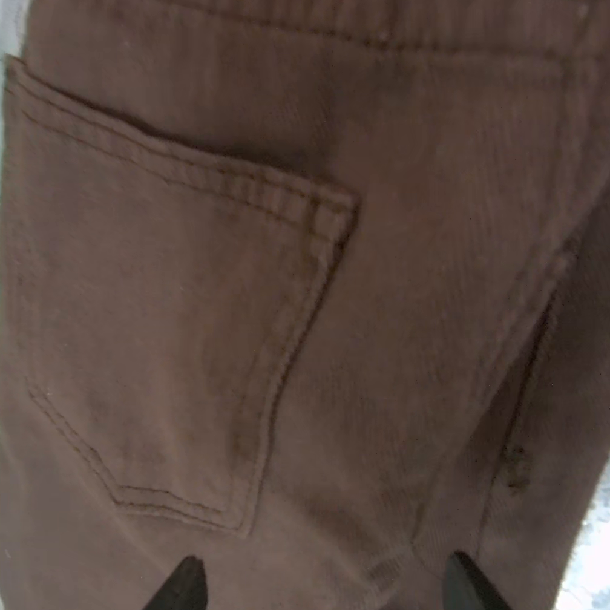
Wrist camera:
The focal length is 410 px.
Which side of the image centre has room free of the back pocket, left or right?
right
Moving the back pocket the greatest distance sideways to touch a side border, which border, right or left, would it touch?
right
